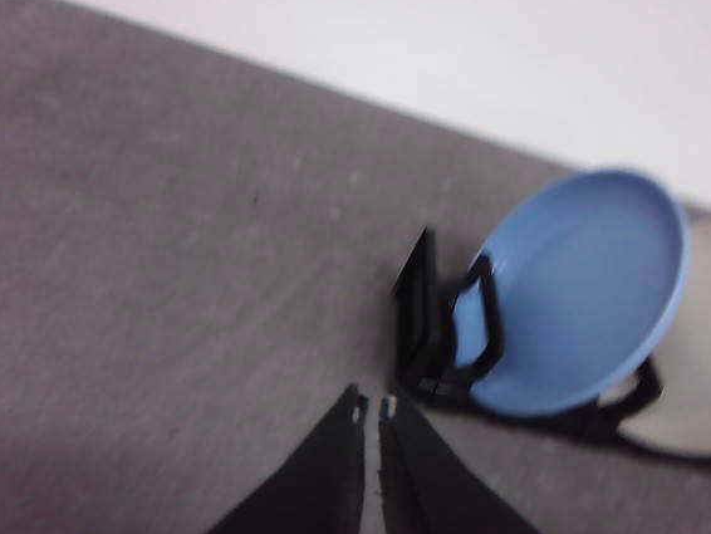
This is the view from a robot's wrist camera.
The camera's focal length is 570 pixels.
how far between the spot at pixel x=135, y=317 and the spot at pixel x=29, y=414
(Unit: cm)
9.2 cm or so.
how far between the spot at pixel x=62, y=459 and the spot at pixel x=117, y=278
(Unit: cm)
14.1 cm or so.
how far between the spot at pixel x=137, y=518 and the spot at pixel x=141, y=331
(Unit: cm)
12.9 cm or so.
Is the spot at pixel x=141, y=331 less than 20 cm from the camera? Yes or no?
no
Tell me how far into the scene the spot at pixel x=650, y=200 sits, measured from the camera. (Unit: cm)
38.3 cm, roughly.
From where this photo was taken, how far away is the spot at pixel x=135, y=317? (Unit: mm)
Estimated at 411 mm.
